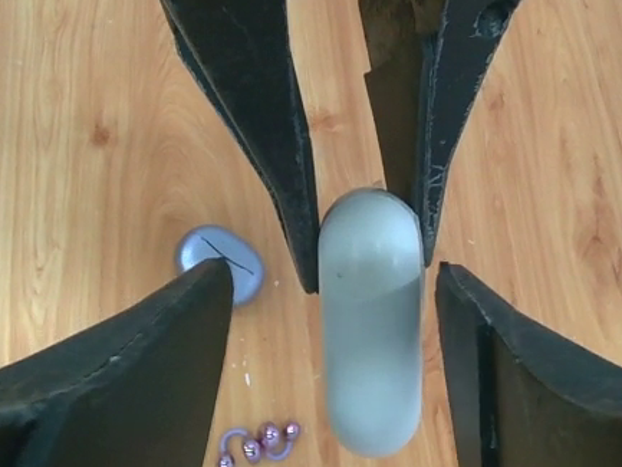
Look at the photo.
If you stretched a string from the spot at (217, 359) straight to the spot at (519, 174), how long would it be? Give it in m.
0.476 meters
camera to the spot at (519, 174) distance pls
Give it in m.
0.556 meters
Determine whether the spot at (2, 351) or the spot at (391, 405) is closer to the camera.
the spot at (391, 405)
I'm checking: the spot at (382, 17) further than 0.1 meters from the camera? Answer yes or no.
yes
Quick one: depth of the spot at (217, 359)? Give it in m.
0.140 meters
Is the spot at (200, 334) or the spot at (616, 266) the nearer one?
the spot at (200, 334)
